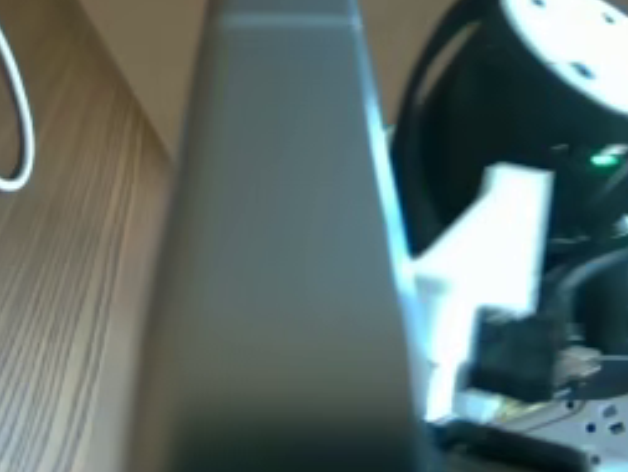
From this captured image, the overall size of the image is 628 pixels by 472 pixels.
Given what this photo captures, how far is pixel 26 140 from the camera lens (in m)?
0.621

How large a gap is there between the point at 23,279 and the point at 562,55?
0.450 m

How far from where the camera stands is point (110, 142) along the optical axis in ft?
2.636

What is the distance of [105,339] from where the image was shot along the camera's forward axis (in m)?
0.645

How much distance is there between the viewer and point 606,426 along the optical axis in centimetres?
48.7

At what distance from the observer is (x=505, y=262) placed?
146 millimetres

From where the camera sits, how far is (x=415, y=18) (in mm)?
914

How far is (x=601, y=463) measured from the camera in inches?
19.09

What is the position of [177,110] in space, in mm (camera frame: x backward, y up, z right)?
(-959, 152, -166)

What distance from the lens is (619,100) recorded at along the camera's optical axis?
19.8cm

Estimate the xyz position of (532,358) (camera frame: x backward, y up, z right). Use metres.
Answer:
(-0.149, -0.022, 0.039)

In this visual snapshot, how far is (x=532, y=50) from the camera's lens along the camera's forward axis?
0.196 metres

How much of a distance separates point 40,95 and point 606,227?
561 mm

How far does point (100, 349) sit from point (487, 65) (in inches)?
19.32

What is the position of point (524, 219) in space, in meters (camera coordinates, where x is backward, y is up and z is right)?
(-0.156, 0.003, 0.040)

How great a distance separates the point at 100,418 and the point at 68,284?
10.3 cm
